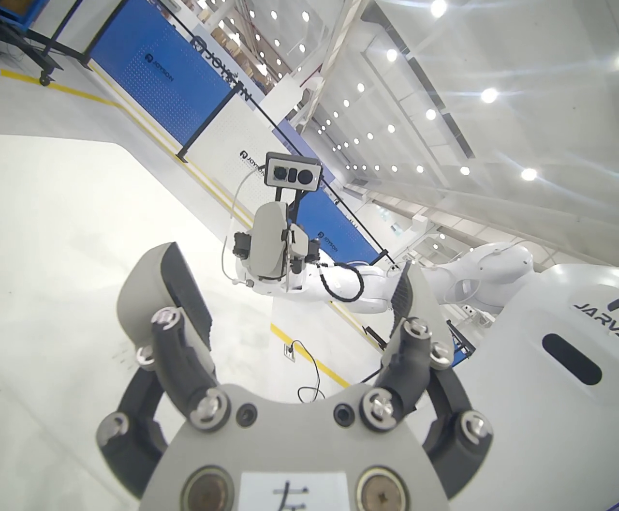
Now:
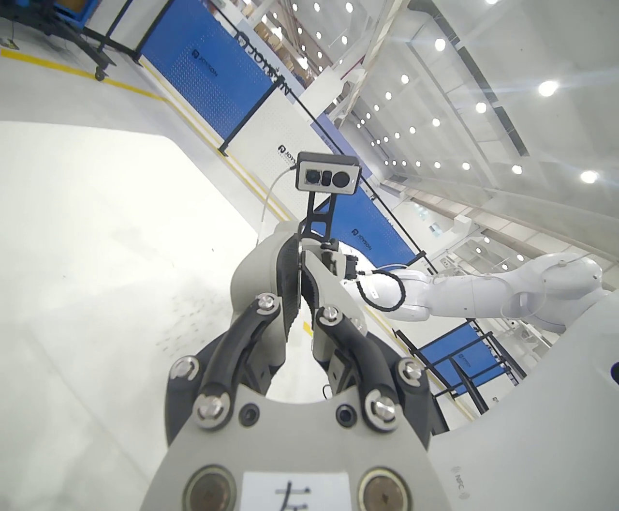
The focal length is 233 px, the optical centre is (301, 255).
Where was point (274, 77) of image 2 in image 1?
[233, 83]
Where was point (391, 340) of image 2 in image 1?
[362, 337]
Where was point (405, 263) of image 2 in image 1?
[368, 262]
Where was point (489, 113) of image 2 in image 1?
[438, 119]
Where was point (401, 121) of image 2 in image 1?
[360, 127]
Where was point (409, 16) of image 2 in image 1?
[363, 27]
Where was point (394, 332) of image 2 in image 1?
[364, 328]
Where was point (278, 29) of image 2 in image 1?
[236, 35]
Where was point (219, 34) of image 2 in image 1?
[174, 39]
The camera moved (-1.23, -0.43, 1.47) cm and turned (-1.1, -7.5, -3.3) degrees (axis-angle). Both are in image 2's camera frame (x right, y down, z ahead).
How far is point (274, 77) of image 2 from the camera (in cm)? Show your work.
In image 1: (233, 83)
Lens distortion: small
Without the rotation = (233, 83) rotated by (1.1, 7.5, 3.3) degrees = (274, 78)
Parallax in y = 78 - 77 = 1 px, too small to triangulate
Depth ≈ 270.1 cm
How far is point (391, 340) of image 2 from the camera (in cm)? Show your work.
In image 1: (362, 337)
Lens distortion: small
Without the rotation = (362, 337) rotated by (1.1, 7.5, 3.3) degrees = (390, 340)
Parallax in x = 390 - 391 = -1 px, too small to triangulate
Depth ≈ 340.0 cm
